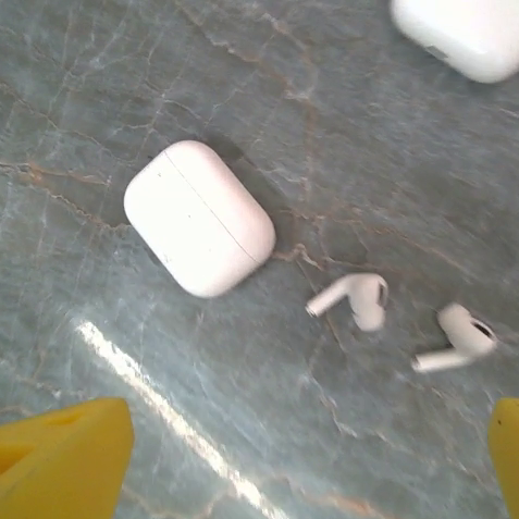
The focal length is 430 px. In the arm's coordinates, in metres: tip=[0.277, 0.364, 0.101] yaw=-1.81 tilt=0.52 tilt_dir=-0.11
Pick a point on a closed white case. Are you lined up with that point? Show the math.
Closed white case: at (199, 218)
Spot straight below the gripper: (325, 355)
Gap right in the picture ≈ -0.047 m
Gap up in the picture ≈ 0.055 m
Picture right, in the arm's axes = (cos(yaw), sin(yaw)) = (cos(-1.81), sin(-1.81)) = (-0.237, -0.972)
Picture up, in the arm's axes = (-sin(yaw), cos(yaw)) = (0.972, -0.237)
Move = gap right · picture right + gap up · picture up = -0.047 · (-0.237, -0.972) + 0.055 · (0.972, -0.237) = (0.065, 0.033) m
New position = tip + move = (0.277, 0.364) + (0.065, 0.033) = (0.342, 0.397) m
Distance to move = √(0.065² + 0.033²) = 0.073 m
Lined up (within 0.02 m)? 0.073 ≥ 0.02, so no
